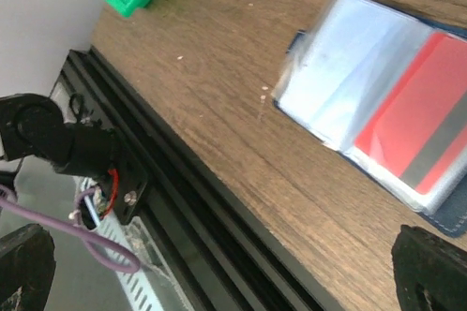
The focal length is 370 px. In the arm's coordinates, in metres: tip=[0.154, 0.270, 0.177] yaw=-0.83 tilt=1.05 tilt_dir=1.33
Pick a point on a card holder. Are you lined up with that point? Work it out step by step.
Card holder: at (408, 121)
Going straight down, the gripper lands at: (428, 253)
Error right in the image ≈ 0.007 m, after correcting for the viewing angle (in raw pixels, the point is left of the landing spot)
Error up in the image ≈ 0.074 m
Image right, in the arm's axes = (cos(yaw), sin(yaw)) = (cos(-0.83), sin(-0.83)) = (0.675, -0.738)
Image up, in the arm's axes = (-sin(yaw), cos(yaw)) = (0.738, 0.675)
Move = error right * image right + error up * image up = 0.007 * (0.675, -0.738) + 0.074 * (0.738, 0.675) = (0.059, 0.045) m
Goal = tip + move = (0.154, 0.270) + (0.059, 0.045) = (0.213, 0.315) m
Distance to move = sqrt(0.059^2 + 0.045^2) = 0.074 m
Lined up (within 0.02 m)? 0.074 >= 0.02, so no
